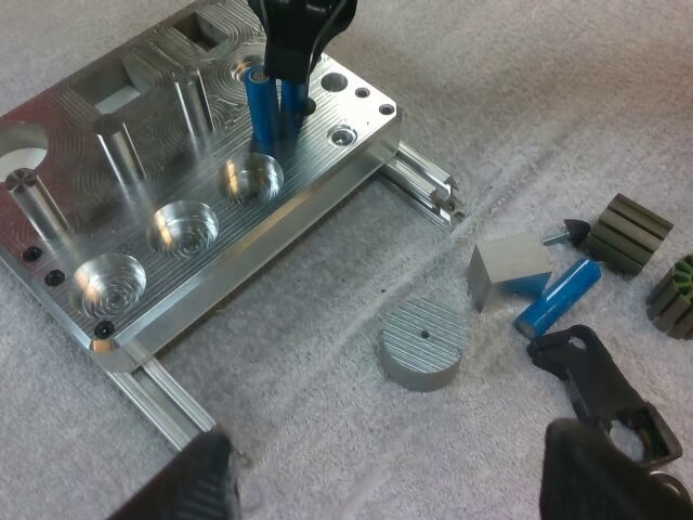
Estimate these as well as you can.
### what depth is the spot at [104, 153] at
38.1cm.

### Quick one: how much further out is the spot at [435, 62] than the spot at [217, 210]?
15.0cm.

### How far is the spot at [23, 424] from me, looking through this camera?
38.2cm.

